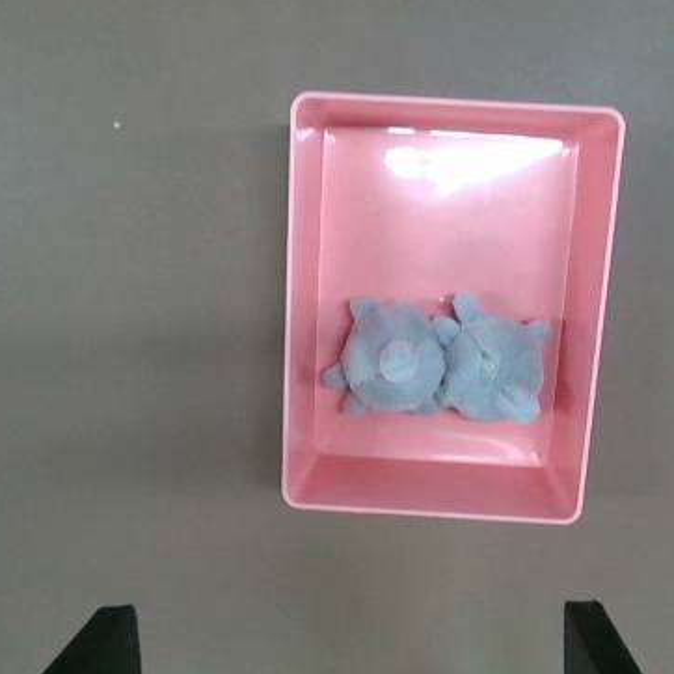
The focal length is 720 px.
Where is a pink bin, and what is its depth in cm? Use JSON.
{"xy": [425, 200], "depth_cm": 62.5}
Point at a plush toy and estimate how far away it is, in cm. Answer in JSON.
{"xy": [492, 350], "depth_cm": 58.2}
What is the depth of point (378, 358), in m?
0.59
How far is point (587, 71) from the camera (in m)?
0.60
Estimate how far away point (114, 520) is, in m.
0.70
